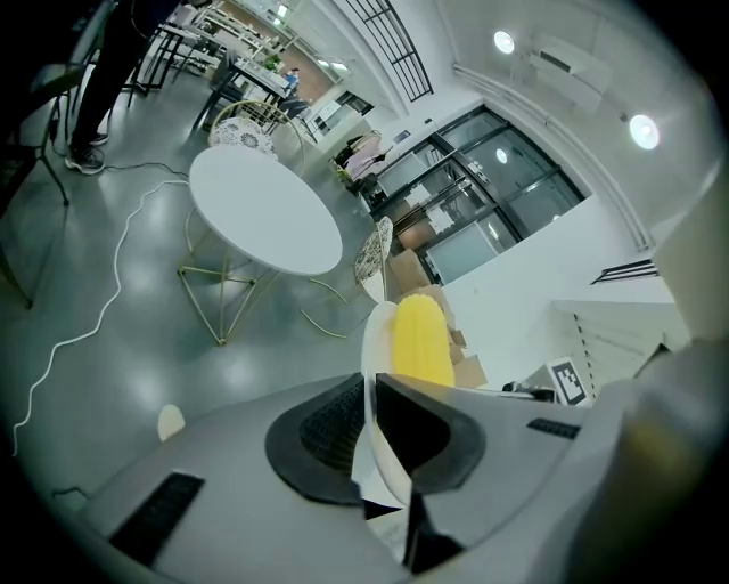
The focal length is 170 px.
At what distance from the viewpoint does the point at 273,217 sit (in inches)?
14.85

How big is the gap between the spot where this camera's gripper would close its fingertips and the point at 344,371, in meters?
1.156

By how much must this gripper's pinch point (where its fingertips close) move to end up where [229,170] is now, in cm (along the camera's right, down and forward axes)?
(-34.5, -35.2, 19.3)

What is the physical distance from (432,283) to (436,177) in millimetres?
2496

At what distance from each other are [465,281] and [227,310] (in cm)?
330.9

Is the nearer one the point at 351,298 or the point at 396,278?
the point at 351,298

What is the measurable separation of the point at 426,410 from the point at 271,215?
0.470 meters

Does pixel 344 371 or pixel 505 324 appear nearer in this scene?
pixel 344 371

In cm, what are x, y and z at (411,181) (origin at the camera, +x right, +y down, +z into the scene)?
(106.6, -261.2, 362.1)

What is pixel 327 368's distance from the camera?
104.1 cm

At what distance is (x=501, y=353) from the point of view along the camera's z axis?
2.444 m

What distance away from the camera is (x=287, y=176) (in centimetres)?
51.4

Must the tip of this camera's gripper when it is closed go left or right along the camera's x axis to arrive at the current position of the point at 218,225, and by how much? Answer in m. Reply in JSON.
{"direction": "left", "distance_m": 0.267}

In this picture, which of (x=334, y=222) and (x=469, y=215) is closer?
(x=334, y=222)

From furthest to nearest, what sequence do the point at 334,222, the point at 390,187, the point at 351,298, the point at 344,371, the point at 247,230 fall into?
the point at 390,187 → the point at 351,298 → the point at 344,371 → the point at 334,222 → the point at 247,230

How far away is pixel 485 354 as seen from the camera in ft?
8.500

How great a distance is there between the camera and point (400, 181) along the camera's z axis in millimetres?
3781

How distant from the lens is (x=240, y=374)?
0.634m

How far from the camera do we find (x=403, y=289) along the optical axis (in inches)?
110.18

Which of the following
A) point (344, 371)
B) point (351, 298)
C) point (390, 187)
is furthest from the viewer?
point (390, 187)

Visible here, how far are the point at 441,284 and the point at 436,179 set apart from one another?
8.019ft

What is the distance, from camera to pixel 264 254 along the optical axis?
30.0cm

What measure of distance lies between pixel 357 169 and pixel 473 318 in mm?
4098

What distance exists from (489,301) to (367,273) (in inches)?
108.27

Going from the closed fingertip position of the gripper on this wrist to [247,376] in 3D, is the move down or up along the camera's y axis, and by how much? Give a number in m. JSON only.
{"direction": "down", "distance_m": 0.338}

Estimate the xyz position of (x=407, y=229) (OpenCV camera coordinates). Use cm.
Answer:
(92.4, -142.2, 376.3)

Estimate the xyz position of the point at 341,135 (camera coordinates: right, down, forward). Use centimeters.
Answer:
(-67.3, -412.4, 358.4)
